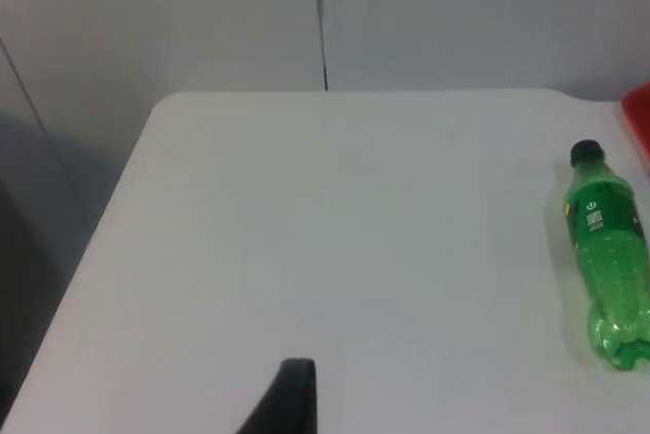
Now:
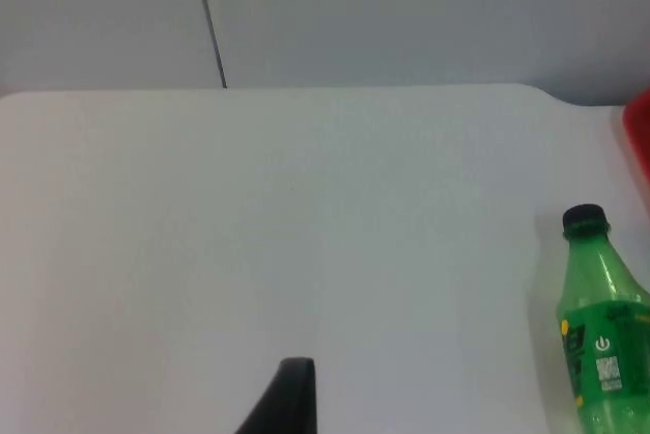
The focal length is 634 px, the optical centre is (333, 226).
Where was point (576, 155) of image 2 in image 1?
[585, 128]
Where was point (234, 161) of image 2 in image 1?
[332, 130]
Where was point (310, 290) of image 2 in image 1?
[383, 199]
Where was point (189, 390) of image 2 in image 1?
[296, 249]
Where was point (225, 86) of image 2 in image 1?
[326, 89]
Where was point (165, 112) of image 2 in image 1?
[285, 104]
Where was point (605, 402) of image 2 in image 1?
[592, 237]
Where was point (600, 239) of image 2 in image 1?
[595, 158]
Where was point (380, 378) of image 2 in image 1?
[432, 247]
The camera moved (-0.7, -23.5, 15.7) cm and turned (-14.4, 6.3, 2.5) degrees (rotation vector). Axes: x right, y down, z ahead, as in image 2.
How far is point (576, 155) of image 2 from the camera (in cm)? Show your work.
Same point in image 1: (585, 128)
Lens distortion: small
Corrected for the turn = (585, 128) rotated by (14.4, -6.3, -2.5) degrees = (514, -49)
Shift in y = -49 - 155 = -204 px
Pixels from centre = -49 - 226 = -275 px
Depth = (focal length * move down - pixels from centre * move ahead) / shift = (634 * (-23.5) - (-275) * 15.7) / (-204) = (-14899 - (-4317.5)) / (-204) = -10581.5 / (-204) = 51.9 cm
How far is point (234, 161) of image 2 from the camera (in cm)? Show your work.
Same point in image 1: (332, 130)
Lens distortion: small
Corrected for the turn = (332, 130) rotated by (14.4, -6.3, -2.5) degrees = (251, -43)
Shift in y = -43 - 161 = -204 px
Pixels from centre = -43 - 226 = -269 px
Depth = (focal length * move down - pixels from centre * move ahead) / shift = (634 * (-23.5) - (-269) * 15.7) / (-204) = (-14899 - (-4223.3)) / (-204) = -10675.7 / (-204) = 52.3 cm
